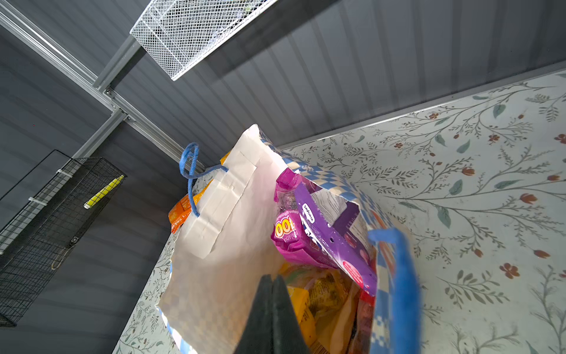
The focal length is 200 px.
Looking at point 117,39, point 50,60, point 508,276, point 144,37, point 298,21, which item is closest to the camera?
point 508,276

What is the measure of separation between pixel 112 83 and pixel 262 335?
89.0 centimetres

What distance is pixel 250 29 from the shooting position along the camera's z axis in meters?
0.451

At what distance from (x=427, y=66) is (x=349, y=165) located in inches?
9.98

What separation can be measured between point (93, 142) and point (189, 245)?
65.8cm

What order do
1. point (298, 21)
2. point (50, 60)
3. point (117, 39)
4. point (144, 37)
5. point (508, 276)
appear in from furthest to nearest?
point (50, 60)
point (117, 39)
point (298, 21)
point (144, 37)
point (508, 276)

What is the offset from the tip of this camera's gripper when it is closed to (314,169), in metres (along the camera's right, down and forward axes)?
(0.048, -0.054, 0.132)

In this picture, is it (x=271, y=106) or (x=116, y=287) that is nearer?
(x=271, y=106)

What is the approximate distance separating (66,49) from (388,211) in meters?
0.987

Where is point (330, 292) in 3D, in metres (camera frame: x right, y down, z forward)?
(0.078, 0.151, 0.267)

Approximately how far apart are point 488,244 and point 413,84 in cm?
34.0

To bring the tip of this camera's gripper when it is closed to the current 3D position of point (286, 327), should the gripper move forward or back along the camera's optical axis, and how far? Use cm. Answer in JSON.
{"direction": "back", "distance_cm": 3.2}

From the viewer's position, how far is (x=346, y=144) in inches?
20.80

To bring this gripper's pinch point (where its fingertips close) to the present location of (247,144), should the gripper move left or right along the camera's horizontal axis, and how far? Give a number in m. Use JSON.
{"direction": "left", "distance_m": 0.039}

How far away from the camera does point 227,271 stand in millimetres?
272

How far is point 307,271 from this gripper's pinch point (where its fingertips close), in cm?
20.7

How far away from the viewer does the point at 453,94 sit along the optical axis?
1.434ft

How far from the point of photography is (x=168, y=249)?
29.05 inches

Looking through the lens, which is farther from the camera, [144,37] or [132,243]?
[132,243]

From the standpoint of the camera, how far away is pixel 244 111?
0.644 metres

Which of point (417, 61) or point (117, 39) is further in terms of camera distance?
point (117, 39)

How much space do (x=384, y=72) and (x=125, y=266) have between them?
3.134ft

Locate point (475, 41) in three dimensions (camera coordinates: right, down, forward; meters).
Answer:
(0.386, -0.232, 0.378)

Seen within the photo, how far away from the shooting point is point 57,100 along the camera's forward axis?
610 millimetres

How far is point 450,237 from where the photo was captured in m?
0.307

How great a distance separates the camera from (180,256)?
23.4 cm

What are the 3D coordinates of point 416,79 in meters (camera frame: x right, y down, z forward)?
(0.329, -0.199, 0.451)
